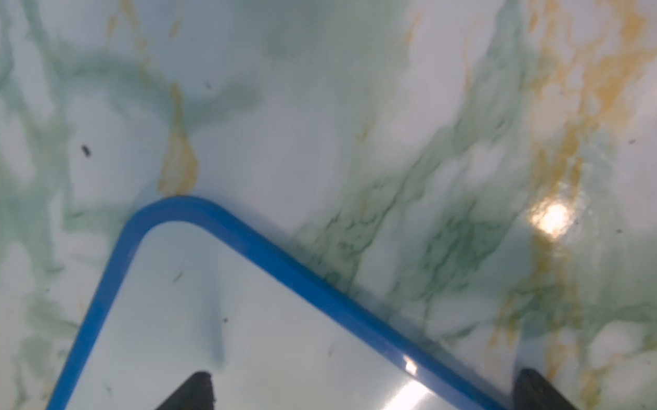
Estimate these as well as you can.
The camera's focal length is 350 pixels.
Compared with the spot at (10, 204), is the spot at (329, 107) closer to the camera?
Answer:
Yes.
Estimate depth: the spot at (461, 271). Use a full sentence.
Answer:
The depth of the spot at (461, 271) is 0.088 m.
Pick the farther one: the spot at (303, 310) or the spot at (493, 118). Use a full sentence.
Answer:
Between the spot at (493, 118) and the spot at (303, 310), the one that lies farther from the camera is the spot at (303, 310).
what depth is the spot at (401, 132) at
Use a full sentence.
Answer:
Measured from the camera, the spot at (401, 132) is 0.083 m away.
